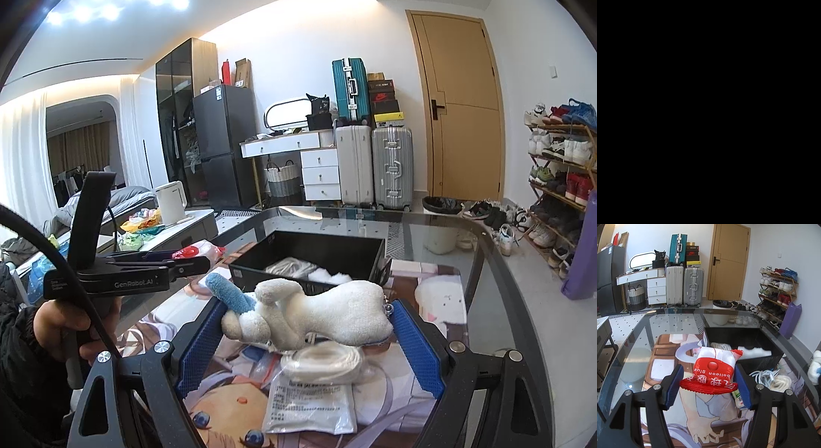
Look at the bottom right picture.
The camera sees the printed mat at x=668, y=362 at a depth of 24 centimeters.
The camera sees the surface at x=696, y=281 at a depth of 161 centimeters.
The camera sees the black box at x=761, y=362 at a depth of 19 centimeters.
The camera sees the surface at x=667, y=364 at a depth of 23 centimeters.
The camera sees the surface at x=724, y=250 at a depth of 172 centimeters.
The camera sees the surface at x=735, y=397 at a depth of 17 centimeters.
